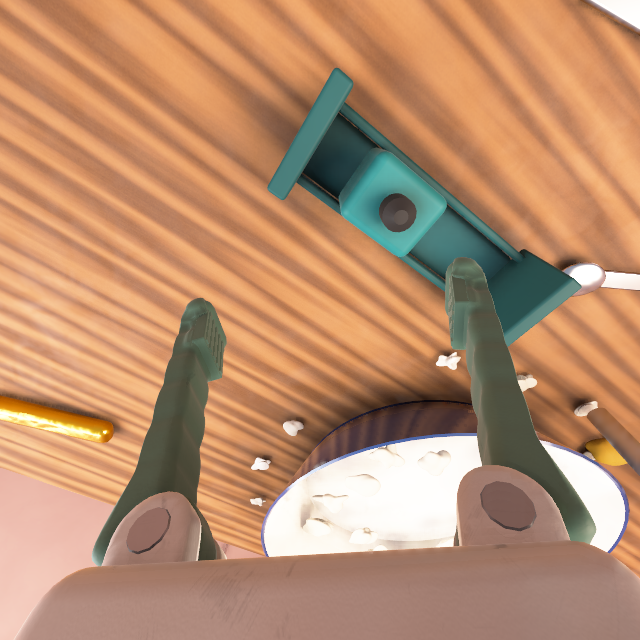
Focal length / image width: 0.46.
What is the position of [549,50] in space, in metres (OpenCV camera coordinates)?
(0.196, -0.230, 0.268)

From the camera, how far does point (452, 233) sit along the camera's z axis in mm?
331

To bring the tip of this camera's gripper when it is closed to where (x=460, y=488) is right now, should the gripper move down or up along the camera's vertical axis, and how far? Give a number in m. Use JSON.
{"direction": "down", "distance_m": 0.044}

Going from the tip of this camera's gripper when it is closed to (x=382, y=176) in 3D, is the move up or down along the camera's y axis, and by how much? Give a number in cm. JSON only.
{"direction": "up", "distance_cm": 9.4}

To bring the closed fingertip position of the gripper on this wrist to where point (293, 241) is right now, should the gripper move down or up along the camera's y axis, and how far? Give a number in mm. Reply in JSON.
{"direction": "up", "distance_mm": 80}

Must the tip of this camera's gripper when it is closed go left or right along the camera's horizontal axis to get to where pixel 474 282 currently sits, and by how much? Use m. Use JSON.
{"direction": "right", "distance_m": 0.066}

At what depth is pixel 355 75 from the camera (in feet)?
0.917

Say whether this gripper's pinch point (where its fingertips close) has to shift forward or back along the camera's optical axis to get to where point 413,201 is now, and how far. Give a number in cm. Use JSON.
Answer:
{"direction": "forward", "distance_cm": 5.7}

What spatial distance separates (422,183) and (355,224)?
0.183 ft

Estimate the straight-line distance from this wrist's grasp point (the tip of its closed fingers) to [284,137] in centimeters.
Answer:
21.6

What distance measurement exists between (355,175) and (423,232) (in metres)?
0.075

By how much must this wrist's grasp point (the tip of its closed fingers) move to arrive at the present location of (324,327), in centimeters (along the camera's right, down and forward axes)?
(0.1, 1.9, 24.0)

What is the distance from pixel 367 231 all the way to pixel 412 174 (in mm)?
50

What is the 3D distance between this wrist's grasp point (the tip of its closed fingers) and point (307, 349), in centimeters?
26.5

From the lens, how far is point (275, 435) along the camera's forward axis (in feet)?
1.736

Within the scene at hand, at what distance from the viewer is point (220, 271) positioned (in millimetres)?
379

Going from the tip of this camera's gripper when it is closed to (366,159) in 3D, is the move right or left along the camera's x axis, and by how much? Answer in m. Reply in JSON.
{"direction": "right", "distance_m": 0.033}

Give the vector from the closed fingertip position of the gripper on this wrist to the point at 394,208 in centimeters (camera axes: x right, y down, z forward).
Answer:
(4.6, -6.7, 3.9)

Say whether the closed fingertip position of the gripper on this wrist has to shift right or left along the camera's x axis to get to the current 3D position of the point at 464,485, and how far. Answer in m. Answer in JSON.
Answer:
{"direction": "right", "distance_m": 0.026}

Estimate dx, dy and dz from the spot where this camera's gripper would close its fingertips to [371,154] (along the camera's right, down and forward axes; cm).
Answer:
(3.6, -12.1, 7.0)
